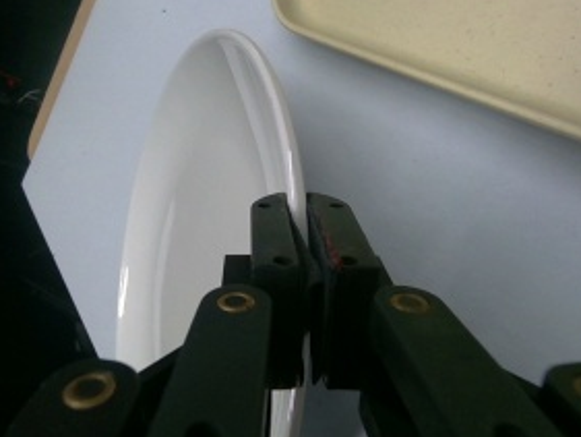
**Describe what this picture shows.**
A dark robot gripper is holding the rim of a tilted white dish above a pale tabletop, with a beige tray nearby.

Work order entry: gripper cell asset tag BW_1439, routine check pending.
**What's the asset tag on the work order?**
BW_1439

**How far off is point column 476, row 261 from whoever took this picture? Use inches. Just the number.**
5.5

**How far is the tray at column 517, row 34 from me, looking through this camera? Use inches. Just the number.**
5.6

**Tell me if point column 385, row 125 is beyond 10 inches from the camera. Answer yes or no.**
No

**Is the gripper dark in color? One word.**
Yes

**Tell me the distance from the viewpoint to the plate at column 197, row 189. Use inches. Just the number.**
8.3

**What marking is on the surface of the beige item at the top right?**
Small dark specks

